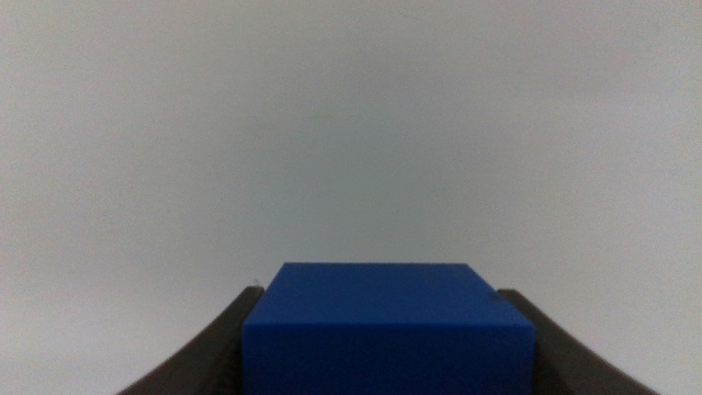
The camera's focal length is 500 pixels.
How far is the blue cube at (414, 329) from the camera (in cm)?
9.6
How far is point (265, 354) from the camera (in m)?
0.098
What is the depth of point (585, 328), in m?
0.283
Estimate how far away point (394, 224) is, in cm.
28.5
